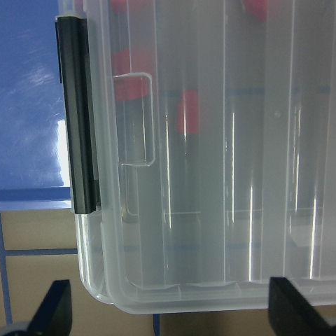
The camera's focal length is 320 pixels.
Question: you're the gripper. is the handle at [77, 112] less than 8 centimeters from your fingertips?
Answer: no

